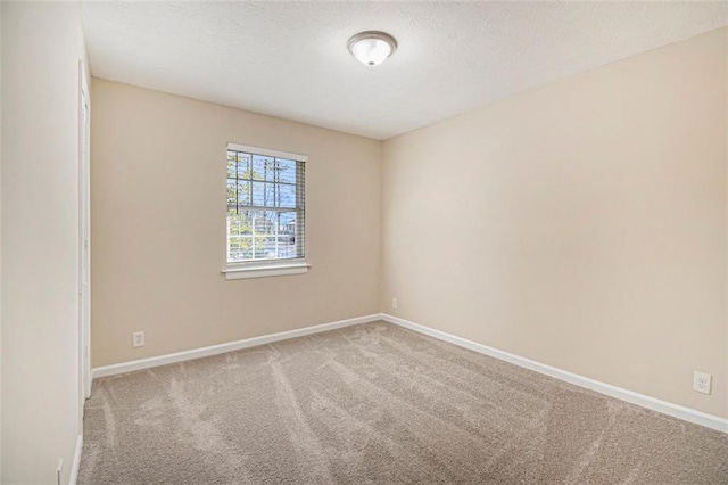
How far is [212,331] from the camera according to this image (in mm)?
3508

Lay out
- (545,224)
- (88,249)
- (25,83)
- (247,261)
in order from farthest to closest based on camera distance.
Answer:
(247,261)
(545,224)
(88,249)
(25,83)

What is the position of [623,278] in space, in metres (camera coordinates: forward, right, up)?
(2.62, 1.94, -0.27)

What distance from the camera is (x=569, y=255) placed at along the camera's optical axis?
293cm

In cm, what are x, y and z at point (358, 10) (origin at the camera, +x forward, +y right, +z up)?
(205, -3, 135)

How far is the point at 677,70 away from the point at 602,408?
237 cm

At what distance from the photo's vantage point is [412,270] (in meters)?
4.43

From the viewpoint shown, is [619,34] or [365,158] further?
[365,158]

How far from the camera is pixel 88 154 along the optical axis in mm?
2605

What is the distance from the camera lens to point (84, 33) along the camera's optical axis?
229 cm

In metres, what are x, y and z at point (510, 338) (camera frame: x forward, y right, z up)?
(3.36, 1.40, -0.92)

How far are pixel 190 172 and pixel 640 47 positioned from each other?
3741 mm

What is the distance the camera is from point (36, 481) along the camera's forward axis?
1.14 metres

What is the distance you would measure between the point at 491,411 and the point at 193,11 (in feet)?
10.4

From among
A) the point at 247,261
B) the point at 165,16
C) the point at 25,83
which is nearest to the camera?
the point at 25,83

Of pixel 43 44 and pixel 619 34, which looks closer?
pixel 43 44

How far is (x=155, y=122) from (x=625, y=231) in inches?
156

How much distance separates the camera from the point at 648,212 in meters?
2.49

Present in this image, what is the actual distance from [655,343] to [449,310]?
1830mm

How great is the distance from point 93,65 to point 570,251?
4.05 metres

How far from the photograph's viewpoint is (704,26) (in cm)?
219

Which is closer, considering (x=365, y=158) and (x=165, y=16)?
(x=165, y=16)

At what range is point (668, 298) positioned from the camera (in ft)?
7.93
